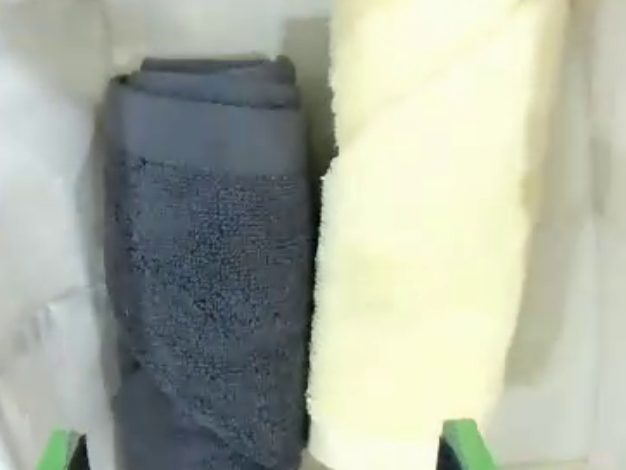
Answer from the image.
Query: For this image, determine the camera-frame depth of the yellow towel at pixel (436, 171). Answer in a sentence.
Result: Relative to the camera, the yellow towel at pixel (436, 171) sits at a depth of 0.183 meters.
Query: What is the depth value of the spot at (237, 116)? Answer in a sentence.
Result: In camera coordinates, the spot at (237, 116) has a depth of 0.198 meters.
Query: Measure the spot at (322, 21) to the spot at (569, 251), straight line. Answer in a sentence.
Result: Going straight from the spot at (322, 21) to the spot at (569, 251) covers 0.140 meters.
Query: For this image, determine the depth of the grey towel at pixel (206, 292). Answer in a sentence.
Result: The camera depth at the grey towel at pixel (206, 292) is 0.208 meters.
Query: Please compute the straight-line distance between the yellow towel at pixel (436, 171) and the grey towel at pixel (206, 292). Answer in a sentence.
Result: The yellow towel at pixel (436, 171) and the grey towel at pixel (206, 292) sit about 0.085 meters from each other.
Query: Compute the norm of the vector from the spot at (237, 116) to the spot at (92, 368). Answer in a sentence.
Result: From the spot at (237, 116) to the spot at (92, 368) it is 0.115 meters.
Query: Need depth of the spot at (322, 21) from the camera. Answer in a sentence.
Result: The image puts the spot at (322, 21) at a depth of 0.246 meters.
